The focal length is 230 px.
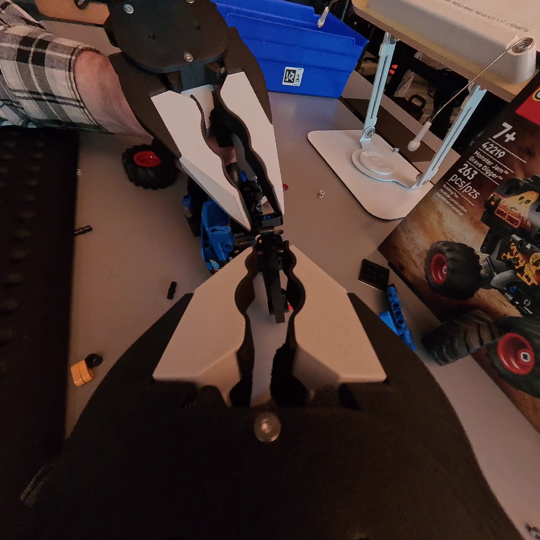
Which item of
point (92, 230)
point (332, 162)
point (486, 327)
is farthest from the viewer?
point (332, 162)

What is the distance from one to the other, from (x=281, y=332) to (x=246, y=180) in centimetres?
13.6

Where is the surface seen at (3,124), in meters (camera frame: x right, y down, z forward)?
(-0.291, -0.159, 0.247)

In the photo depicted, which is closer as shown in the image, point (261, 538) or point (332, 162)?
point (261, 538)

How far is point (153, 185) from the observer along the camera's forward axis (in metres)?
0.259

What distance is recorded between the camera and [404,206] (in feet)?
1.103

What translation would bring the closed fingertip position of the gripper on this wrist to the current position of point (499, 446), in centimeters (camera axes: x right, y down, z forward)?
(18.3, 15.6, 2.9)

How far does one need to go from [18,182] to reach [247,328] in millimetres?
279

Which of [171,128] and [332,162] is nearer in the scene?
[171,128]

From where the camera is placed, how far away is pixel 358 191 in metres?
0.335

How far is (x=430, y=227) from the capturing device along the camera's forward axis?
0.218 metres

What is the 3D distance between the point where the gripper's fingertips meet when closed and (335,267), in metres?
0.124

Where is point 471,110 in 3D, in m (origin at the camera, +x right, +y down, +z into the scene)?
(0.225, -0.178, 0.254)

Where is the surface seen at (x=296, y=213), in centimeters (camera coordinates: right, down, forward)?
(3.4, -7.2, 28.9)

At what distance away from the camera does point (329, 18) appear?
1.728 ft

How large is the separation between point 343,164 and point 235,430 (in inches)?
15.70

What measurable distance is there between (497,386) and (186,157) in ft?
1.066

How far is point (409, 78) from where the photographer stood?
2.118 meters

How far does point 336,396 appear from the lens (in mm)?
58

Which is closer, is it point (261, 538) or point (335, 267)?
point (261, 538)

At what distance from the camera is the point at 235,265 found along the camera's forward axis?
4.35 inches

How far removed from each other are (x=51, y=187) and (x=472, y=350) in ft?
1.289

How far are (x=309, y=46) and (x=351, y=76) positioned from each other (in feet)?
1.008

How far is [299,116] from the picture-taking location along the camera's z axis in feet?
1.448

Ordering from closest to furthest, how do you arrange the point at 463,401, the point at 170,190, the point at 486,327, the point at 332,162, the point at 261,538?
the point at 261,538 < the point at 486,327 < the point at 463,401 < the point at 170,190 < the point at 332,162

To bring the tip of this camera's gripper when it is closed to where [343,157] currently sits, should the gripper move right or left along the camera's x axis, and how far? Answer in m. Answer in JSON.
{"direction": "right", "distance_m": 0.123}

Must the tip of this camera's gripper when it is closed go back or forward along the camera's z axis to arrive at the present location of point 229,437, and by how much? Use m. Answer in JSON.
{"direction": "back", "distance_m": 0.105}
